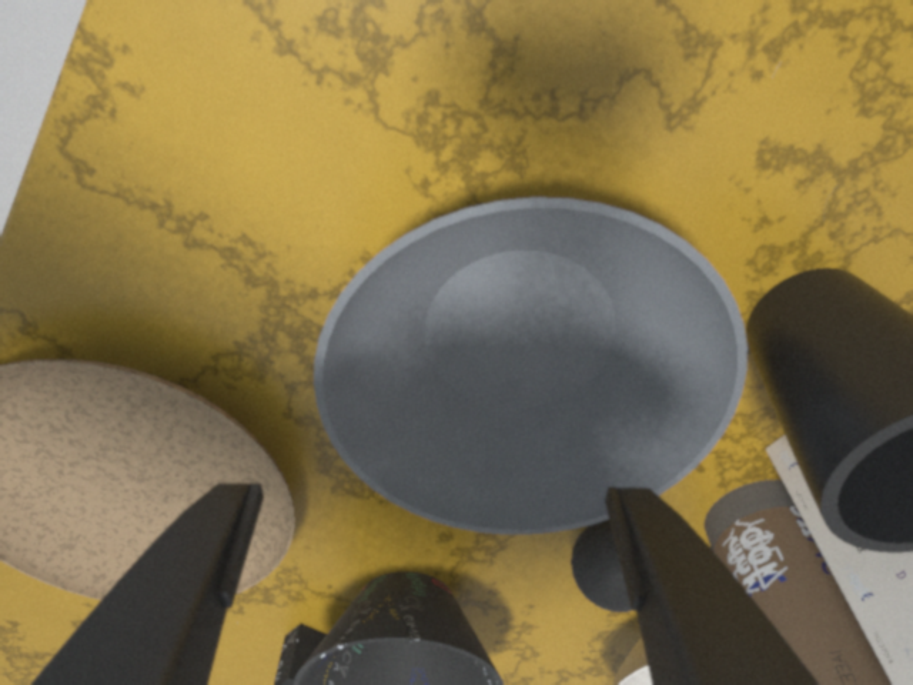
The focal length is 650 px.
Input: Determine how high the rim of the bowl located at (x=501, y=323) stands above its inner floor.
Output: 34 mm.
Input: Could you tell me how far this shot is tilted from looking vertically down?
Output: 35°.
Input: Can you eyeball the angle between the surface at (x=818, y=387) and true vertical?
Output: 5°.
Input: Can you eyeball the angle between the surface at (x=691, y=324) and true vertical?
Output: 41°.
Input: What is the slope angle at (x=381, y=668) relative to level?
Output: 63°.
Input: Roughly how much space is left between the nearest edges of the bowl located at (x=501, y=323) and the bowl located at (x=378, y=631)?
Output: 65 mm.
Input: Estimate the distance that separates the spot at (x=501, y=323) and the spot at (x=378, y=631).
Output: 147 mm.
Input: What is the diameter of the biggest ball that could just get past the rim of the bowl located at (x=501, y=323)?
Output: 129 mm.
